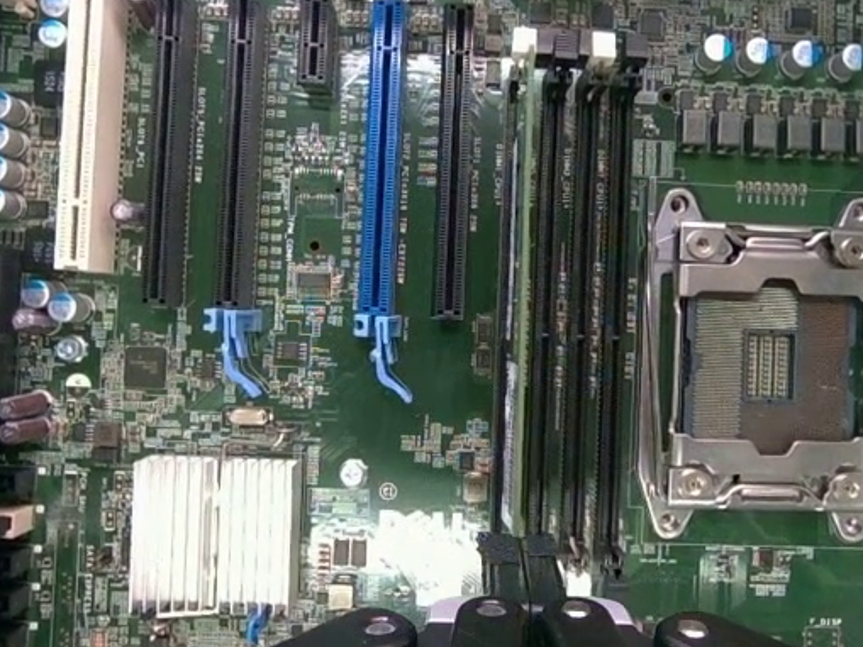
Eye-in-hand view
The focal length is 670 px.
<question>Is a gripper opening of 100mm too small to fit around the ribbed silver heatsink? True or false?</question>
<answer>False.</answer>
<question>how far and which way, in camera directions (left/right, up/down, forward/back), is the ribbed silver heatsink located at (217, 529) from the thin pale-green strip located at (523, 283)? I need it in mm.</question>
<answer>left by 85, down by 68, back by 3</answer>
